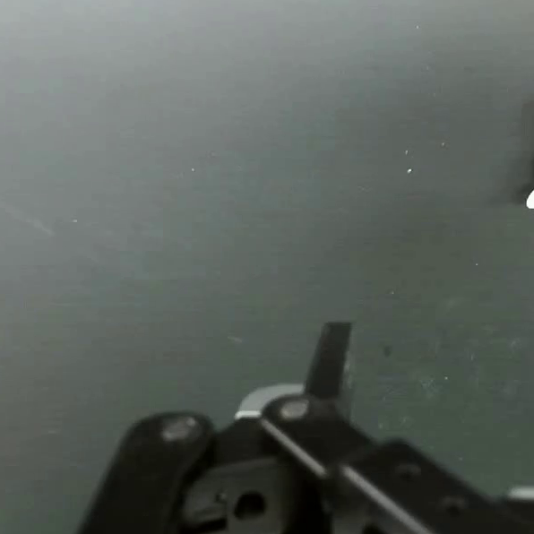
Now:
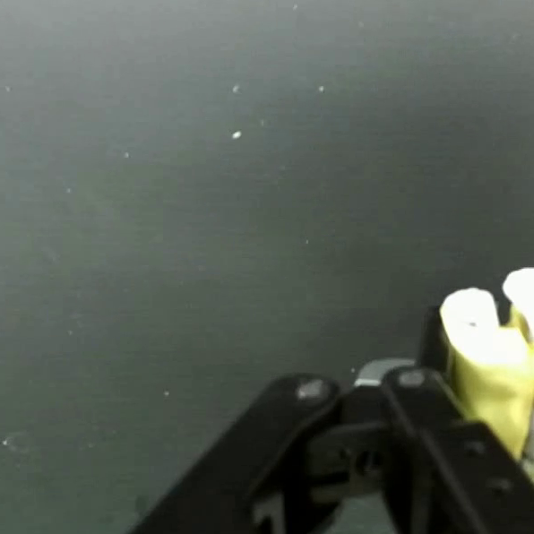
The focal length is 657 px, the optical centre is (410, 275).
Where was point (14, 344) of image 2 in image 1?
[321, 281]
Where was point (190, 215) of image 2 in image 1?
[392, 207]
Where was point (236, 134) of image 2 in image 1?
[408, 169]
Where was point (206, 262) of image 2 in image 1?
[402, 226]
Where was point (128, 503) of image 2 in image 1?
[379, 350]
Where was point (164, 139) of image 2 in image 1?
[378, 177]
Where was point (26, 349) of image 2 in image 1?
[326, 283]
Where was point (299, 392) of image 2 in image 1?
on the gripper
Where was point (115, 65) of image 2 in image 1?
[354, 152]
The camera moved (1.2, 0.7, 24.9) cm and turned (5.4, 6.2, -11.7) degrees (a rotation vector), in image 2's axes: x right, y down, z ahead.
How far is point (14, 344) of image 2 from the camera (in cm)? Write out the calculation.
Same point in image 1: (321, 281)
Lens distortion: small
With the camera's turn undone = (321, 281) rotated by (-5.4, -6.2, 11.7) degrees = (241, 318)
Parallax in x = 241 − 14 = 227 px
Pixels from centre = 241 − 410 = -169 px
Depth = (focal length × move right − pixels from centre × move ahead) / parallax = (657 × 1.2 − (-169) × 24.9) / 227 = (788.4 − (-4208.1)) / 227 = 4996.5 / 227 = 22.0 cm
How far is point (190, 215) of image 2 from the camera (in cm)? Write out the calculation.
Same point in image 1: (392, 207)
Lens distortion: small
With the camera's turn undone = (392, 207) rotated by (-5.4, -6.2, 11.7) degrees = (329, 259)
Parallax in x = 329 − 190 = 139 px
Pixels from centre = 329 − 410 = -81 px
Depth = (focal length × move right − pixels from centre × move ahead) / parallax = (657 × 1.2 − (-81) × 24.9) / 139 = (788.4 − (-2016.9)) / 139 = 2805.3 / 139 = 20.2 cm
